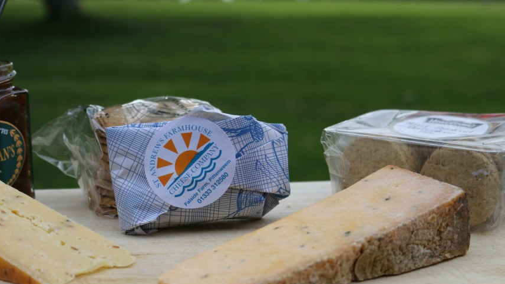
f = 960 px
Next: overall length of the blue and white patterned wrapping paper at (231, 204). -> 0.108 meters
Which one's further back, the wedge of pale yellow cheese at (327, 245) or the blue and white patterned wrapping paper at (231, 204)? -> the blue and white patterned wrapping paper
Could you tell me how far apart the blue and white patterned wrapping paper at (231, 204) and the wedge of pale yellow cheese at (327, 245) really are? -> 0.095 meters
